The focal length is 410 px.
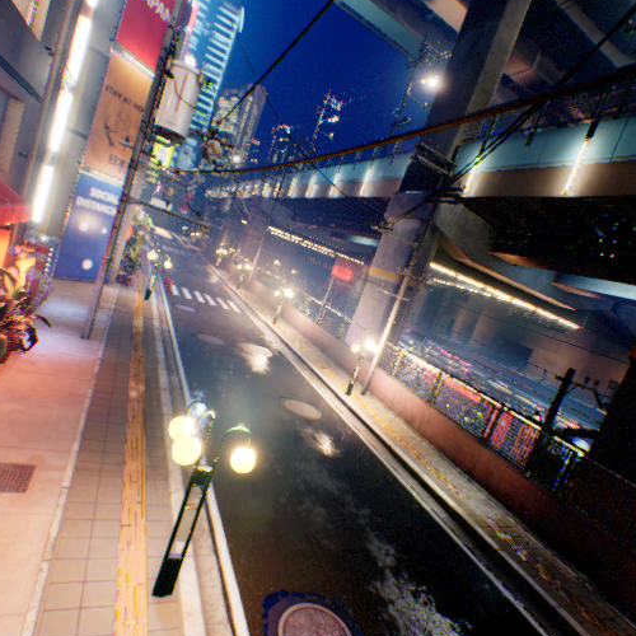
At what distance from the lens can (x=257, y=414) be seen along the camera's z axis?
1138 cm

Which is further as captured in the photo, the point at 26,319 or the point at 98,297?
the point at 98,297

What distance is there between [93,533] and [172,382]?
6.30 m

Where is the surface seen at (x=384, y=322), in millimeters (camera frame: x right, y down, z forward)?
(3382, 258, 20209)

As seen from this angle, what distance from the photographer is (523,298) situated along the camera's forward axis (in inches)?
965

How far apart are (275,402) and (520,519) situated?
738cm

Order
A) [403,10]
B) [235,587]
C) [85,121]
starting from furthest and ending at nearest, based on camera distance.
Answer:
1. [403,10]
2. [85,121]
3. [235,587]

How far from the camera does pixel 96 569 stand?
4871mm

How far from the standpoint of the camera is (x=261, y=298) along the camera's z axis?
3265cm

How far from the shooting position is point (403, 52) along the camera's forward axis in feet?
122

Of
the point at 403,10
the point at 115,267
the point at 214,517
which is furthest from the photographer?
the point at 403,10

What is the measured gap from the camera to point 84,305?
1495 centimetres

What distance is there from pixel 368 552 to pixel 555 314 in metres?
24.3

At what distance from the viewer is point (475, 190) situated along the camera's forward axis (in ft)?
58.4

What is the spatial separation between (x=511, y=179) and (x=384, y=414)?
10.6 meters

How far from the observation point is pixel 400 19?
3084cm

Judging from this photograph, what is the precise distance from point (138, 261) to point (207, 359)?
30.5 ft

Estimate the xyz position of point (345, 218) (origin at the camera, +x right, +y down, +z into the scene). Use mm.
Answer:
(2532, -8840, 36460)

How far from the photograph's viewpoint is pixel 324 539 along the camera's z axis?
7.08 meters

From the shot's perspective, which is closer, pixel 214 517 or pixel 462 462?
pixel 214 517

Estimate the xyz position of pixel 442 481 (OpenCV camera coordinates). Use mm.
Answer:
(3328, 4375, 10627)

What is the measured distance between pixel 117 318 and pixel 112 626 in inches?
476

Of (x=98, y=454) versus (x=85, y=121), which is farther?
(x=85, y=121)
